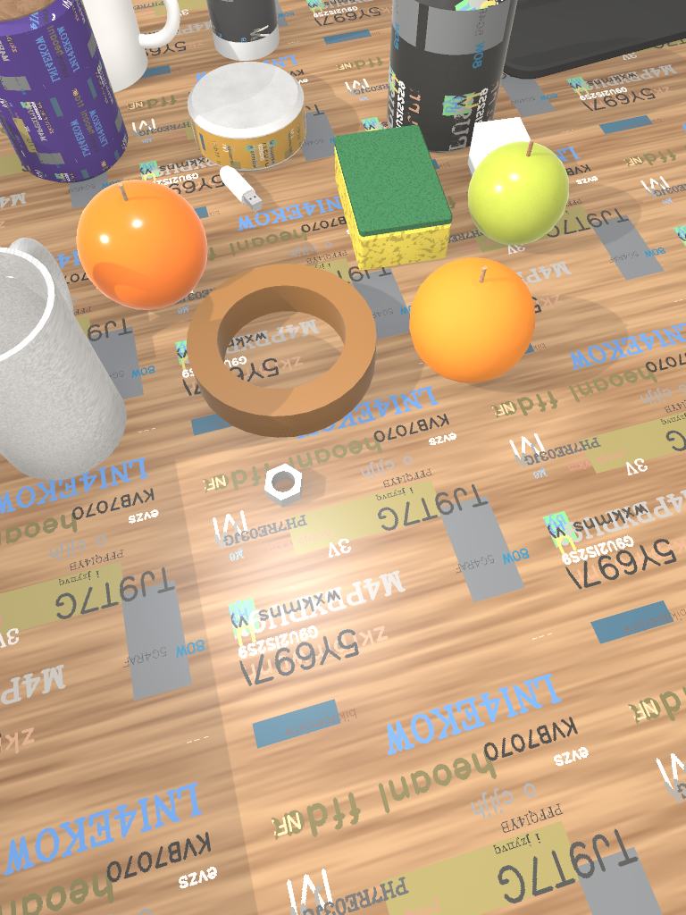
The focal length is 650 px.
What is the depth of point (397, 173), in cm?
42.9
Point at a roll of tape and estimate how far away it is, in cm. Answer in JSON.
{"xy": [273, 298], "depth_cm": 41.1}
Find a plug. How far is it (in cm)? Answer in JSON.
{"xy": [240, 188], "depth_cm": 46.1}
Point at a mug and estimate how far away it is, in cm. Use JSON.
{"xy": [50, 373], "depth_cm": 30.4}
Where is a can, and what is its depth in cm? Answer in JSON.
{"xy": [247, 115], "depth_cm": 46.0}
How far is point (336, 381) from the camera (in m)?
0.37
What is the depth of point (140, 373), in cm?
40.2
